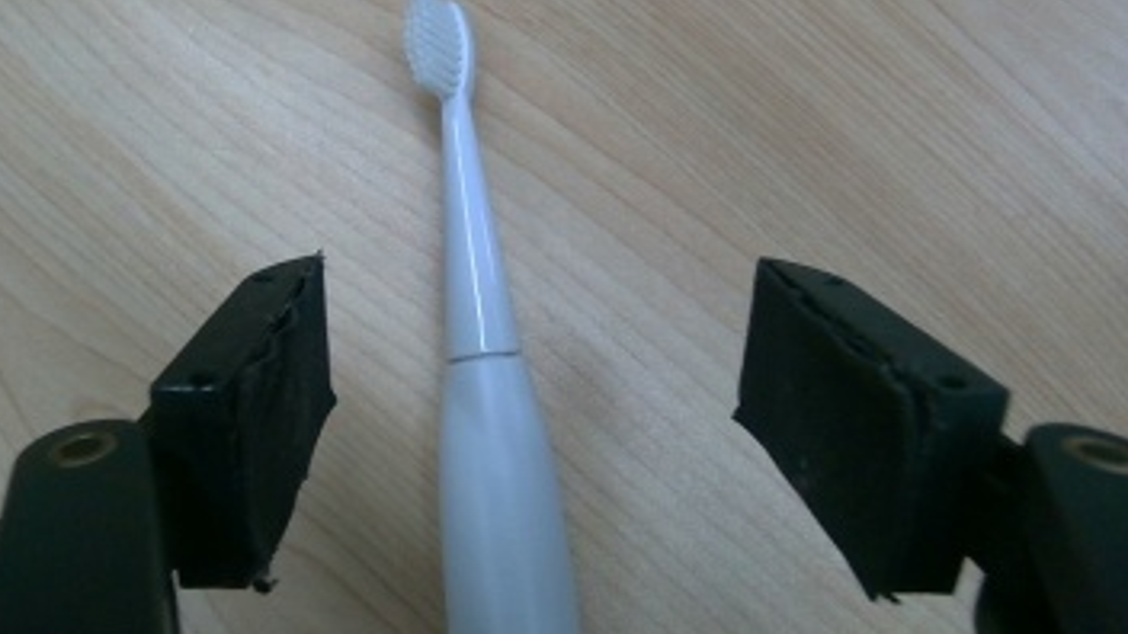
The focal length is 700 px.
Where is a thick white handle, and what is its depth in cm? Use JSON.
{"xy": [507, 561], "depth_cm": 12.9}
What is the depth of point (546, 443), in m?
0.139
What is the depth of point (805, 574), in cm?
14.9
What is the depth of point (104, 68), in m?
0.163
